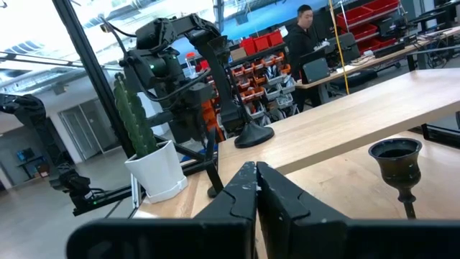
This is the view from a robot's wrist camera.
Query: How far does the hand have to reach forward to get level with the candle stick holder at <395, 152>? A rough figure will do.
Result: Approximately 6 centimeters.
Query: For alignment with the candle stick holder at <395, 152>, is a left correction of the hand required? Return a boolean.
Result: False
